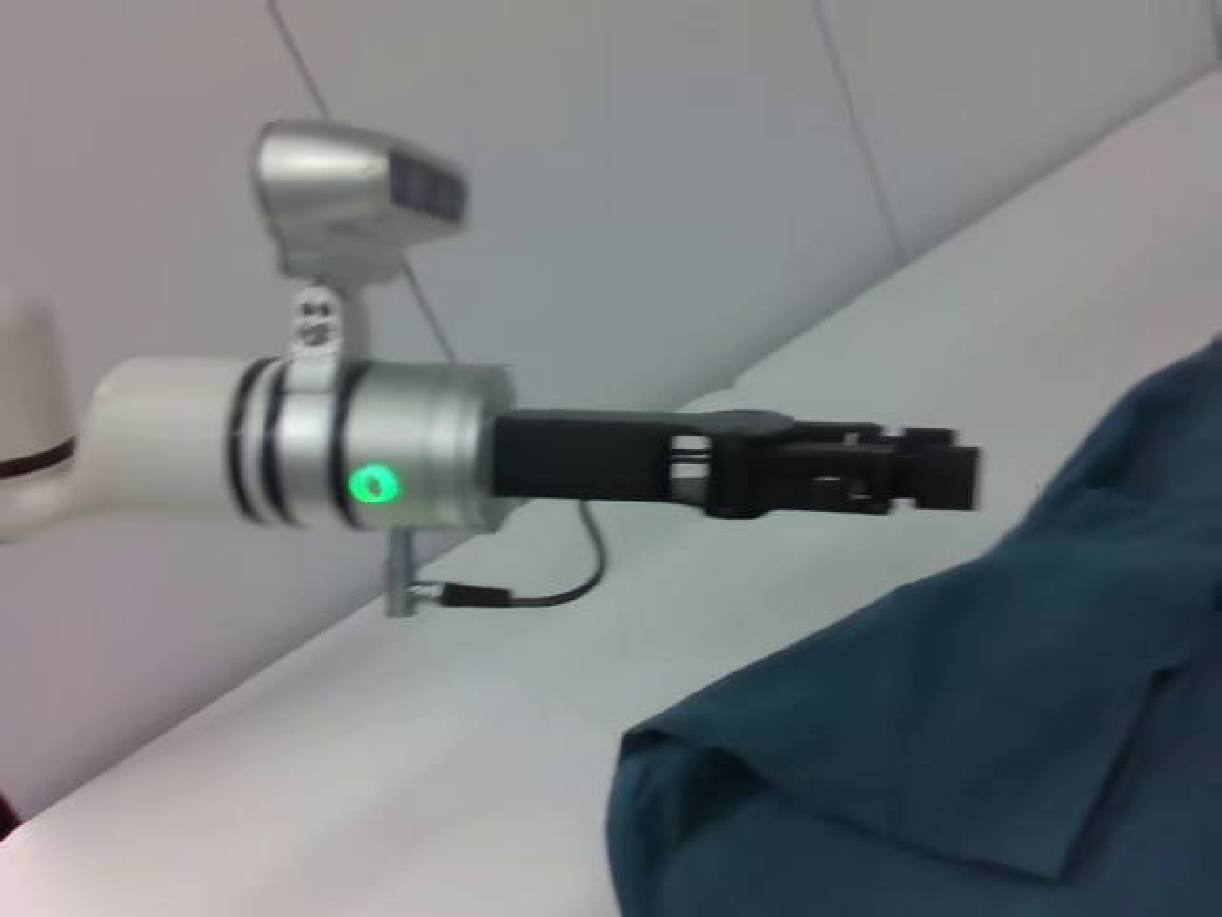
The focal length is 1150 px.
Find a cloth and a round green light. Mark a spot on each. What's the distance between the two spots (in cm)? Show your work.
Cloth: pixel (995, 744), depth ≈ 41.1 cm
Round green light: pixel (375, 486), depth ≈ 42.7 cm
Gap in the image plane ≈ 24.1 cm
Depth gap = 42.7 - 41.1 = 1.6 cm
Total distance = √(gap in the image plane² + depth gap²) = √(24.1² + 1.6²) = 24.2 cm
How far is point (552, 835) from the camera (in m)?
0.504
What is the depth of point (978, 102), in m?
1.006
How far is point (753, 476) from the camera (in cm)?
42.5
